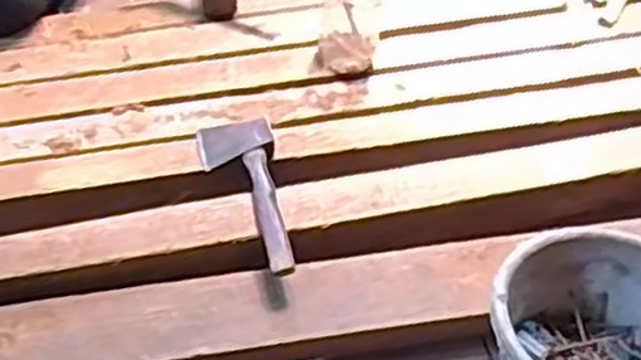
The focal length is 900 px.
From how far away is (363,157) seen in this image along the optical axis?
1.337m

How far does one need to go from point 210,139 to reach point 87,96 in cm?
20.6

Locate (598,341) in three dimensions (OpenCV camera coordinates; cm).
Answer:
(36.5, 21.3, 121.0)

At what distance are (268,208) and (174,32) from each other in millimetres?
372

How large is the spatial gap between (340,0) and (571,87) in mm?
422

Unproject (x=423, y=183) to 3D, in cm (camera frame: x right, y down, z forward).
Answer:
(15.0, 0.5, 132.3)

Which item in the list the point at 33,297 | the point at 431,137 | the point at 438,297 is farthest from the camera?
the point at 431,137

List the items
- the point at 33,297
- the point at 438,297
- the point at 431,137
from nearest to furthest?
the point at 33,297, the point at 438,297, the point at 431,137

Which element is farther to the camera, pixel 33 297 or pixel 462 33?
pixel 462 33

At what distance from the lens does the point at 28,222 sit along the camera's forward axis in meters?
1.211

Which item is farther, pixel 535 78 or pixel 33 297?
pixel 535 78

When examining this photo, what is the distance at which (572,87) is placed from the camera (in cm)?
150.3

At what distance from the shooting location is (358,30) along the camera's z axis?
140.9 centimetres

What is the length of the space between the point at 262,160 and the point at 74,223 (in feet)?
0.900

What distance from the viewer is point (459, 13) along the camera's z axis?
1.533m

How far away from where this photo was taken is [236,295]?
3.854 ft

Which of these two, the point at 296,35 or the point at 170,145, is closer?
the point at 170,145

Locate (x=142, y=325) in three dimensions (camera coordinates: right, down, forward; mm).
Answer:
(-228, 187, 1141)

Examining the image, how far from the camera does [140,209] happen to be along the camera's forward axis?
1225 mm

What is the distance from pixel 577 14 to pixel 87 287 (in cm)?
96.6

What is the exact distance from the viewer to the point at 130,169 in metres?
1.270

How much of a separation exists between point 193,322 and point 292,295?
0.452ft

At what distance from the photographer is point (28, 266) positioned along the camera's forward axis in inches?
44.77
